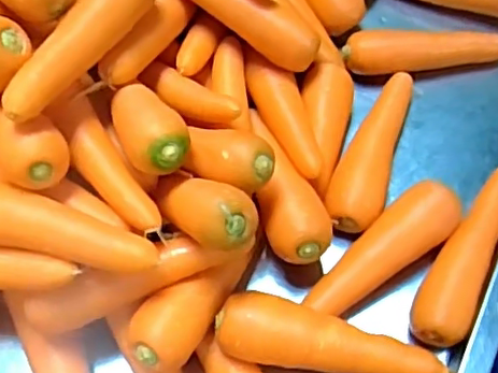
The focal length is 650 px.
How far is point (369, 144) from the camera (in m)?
0.568
